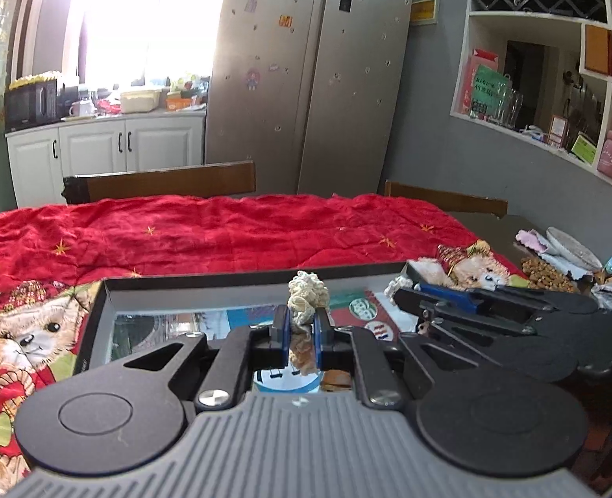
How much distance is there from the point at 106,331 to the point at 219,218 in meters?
0.255

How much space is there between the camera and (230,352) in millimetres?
82

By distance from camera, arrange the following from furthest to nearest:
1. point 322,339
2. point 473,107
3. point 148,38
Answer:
point 148,38 → point 473,107 → point 322,339

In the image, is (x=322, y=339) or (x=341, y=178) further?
(x=341, y=178)

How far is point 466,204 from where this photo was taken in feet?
2.544

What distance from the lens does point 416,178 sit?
134.9 cm

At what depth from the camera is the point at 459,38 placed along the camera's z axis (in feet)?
3.061

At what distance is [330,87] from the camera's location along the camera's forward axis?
3.904ft

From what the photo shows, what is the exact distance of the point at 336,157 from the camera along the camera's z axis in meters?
1.382

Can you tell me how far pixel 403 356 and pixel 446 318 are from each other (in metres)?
0.088

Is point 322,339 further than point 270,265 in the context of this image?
No

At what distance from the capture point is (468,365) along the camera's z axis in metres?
0.073

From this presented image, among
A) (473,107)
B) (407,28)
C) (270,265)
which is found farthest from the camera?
(407,28)

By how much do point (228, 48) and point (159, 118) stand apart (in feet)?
1.987

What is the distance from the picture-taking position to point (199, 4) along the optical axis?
134.6 cm

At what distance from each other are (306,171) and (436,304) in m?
1.260

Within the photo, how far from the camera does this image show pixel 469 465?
0.115ft

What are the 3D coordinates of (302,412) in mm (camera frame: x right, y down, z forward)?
(-1, 35, 56)

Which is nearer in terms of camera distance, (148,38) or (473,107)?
(473,107)

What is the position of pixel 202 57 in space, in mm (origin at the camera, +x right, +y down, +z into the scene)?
(-679, -1260, 1544)

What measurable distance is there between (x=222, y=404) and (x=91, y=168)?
5.906ft

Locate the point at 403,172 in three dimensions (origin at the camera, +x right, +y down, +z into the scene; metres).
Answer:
(0.510, -0.396, 1.429)

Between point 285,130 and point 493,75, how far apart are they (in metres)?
0.958
